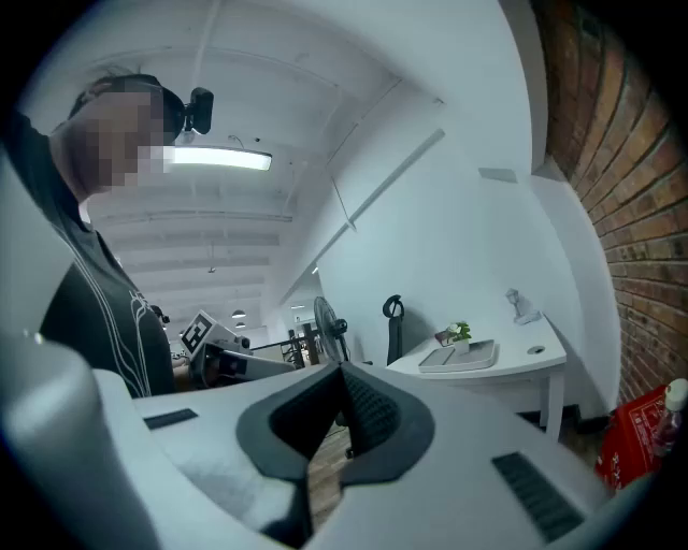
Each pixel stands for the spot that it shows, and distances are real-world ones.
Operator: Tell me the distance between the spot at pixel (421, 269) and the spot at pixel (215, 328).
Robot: 127 cm
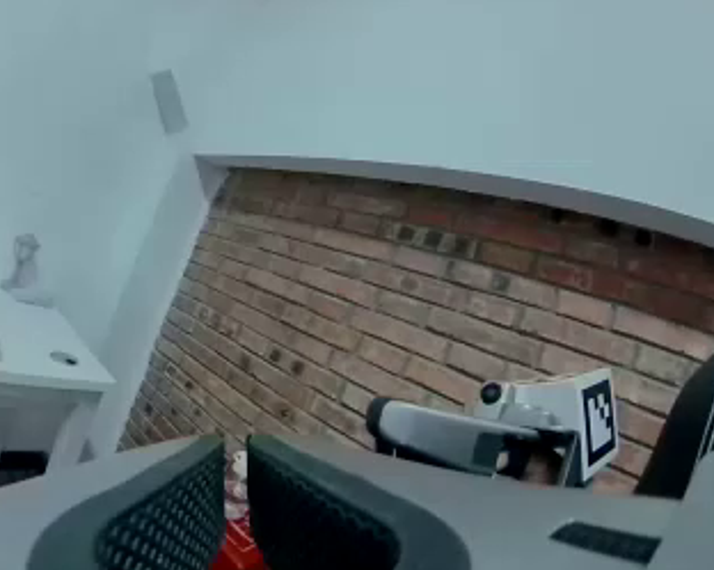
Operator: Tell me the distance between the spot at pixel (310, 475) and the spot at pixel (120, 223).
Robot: 124 cm
